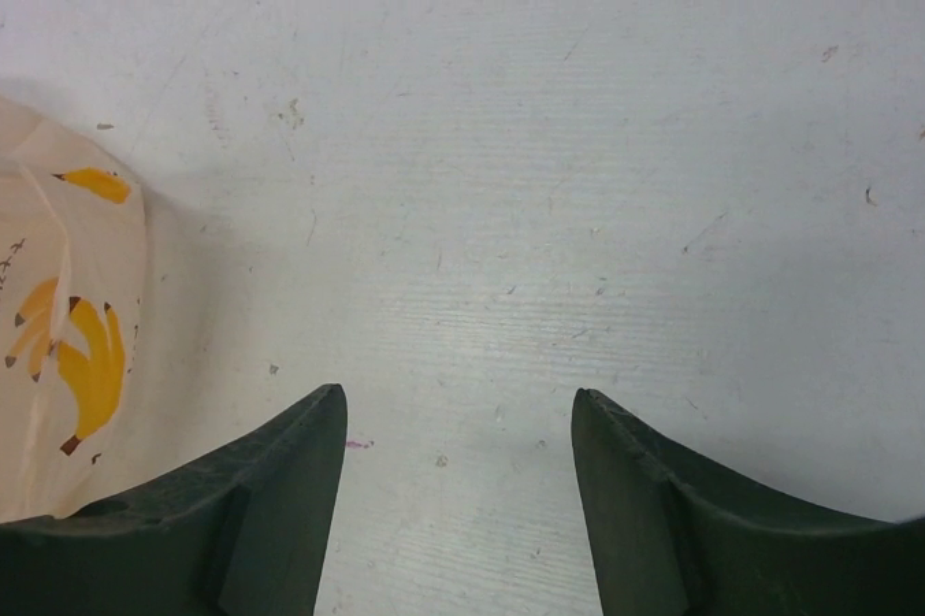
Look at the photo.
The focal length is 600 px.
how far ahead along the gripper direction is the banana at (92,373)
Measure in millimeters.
63 mm

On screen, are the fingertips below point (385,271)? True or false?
True

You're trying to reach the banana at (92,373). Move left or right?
Left

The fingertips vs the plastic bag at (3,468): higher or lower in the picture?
Higher

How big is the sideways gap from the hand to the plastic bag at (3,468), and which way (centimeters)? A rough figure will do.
Left by 18 cm

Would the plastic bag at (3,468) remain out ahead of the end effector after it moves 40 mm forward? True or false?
False

